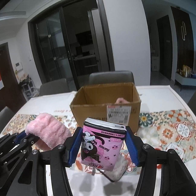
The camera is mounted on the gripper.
- What's the distance to the pink Kuromi tissue pack at pixel (103,145) from the camera position (centimetres)? Return JSON.
- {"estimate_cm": 10.1}
- Between the towel at pixel (47,132) and the spot at (85,57), how much farther out is the latter (centimetres)? Return JSON.
- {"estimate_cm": 303.9}
- depth of the spot at (116,61)
Answer in centimetres. Return JSON.
- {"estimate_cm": 132.2}
- How far away does the spot at (173,81) sit from the point where this was shot (centimetres)? Return JSON.
- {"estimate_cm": 199.6}
- From where this photo was taken, how far away is the spot at (90,171) (centimetres)? Return JSON.
- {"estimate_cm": 22.8}
- Can you tell how far the spot at (130,115) is from the camera (centimetres)? Return JSON.
- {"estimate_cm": 27.7}
